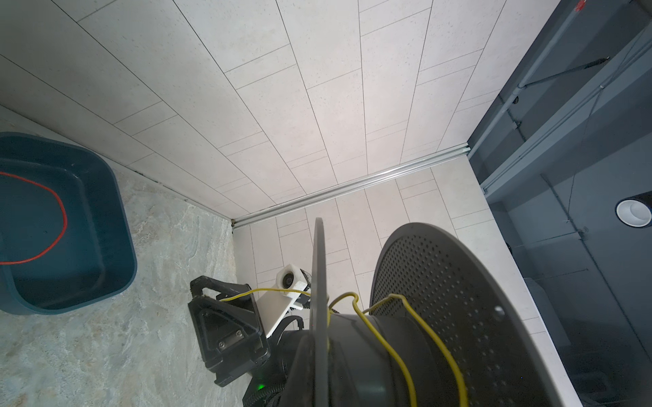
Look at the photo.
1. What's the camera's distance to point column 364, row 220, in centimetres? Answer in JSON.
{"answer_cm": 88.0}
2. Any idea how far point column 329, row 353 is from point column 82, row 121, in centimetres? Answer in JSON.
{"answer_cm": 60.9}
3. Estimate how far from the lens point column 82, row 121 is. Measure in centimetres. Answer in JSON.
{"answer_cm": 43.1}
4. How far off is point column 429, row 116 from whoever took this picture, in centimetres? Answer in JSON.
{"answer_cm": 64.7}
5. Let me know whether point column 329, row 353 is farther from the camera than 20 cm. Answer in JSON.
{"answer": false}
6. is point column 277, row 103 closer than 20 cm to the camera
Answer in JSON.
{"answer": false}
